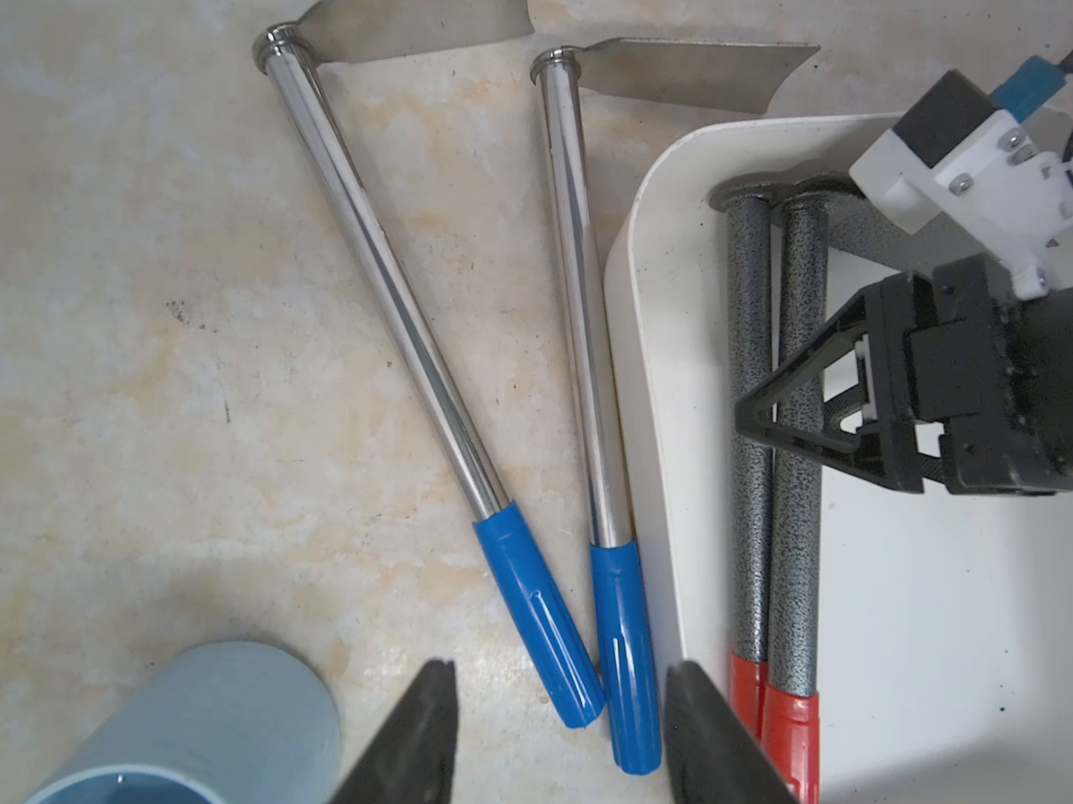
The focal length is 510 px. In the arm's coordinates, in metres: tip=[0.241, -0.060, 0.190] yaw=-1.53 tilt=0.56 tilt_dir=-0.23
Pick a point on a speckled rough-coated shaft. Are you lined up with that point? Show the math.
Speckled rough-coated shaft: pixel (805, 213)
Going straight down, the gripper lands at: (485, 505)
Error right in the picture ≈ 0.157 m
Error up in the picture ≈ 0.136 m
Picture right, in the arm's axes = (cos(yaw), sin(yaw)) = (cos(-1.53), sin(-1.53)) = (0.041, -0.999)
Picture up, in the arm's axes = (-sin(yaw), cos(yaw)) = (0.999, 0.041)
Move = error right × picture right + error up × picture up = 0.157 × (0.041, -0.999) + 0.136 × (0.999, 0.041) = (0.142, -0.151) m
New position = tip + move = (0.241, -0.060) + (0.142, -0.151) = (0.383, -0.211) m
Length of the move = √(0.142² + (-0.151)²) = 0.207 m
Lined up (within 0.02 m)? 0.207 ≥ 0.02, so no
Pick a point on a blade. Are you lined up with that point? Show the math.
Blade: pixel (461, 4)
Going straight down, the gripper lands at: (485, 505)
Error right in the picture ≈ -0.014 m
Error up in the picture ≈ 0.232 m
Picture right, in the arm's axes = (cos(yaw), sin(yaw)) = (cos(-1.53), sin(-1.53)) = (0.041, -0.999)
Picture up, in the arm's axes = (-sin(yaw), cos(yaw)) = (0.999, 0.041)
Move = error right × picture right + error up × picture up = -0.014 × (0.041, -0.999) + 0.232 × (0.999, 0.041) = (0.231, 0.023) m
New position = tip + move = (0.241, -0.060) + (0.231, 0.023) = (0.472, -0.037) m
Length of the move = √(0.231² + 0.023²) = 0.232 m
Lined up (within 0.02 m)? 0.232 ≥ 0.02, so no
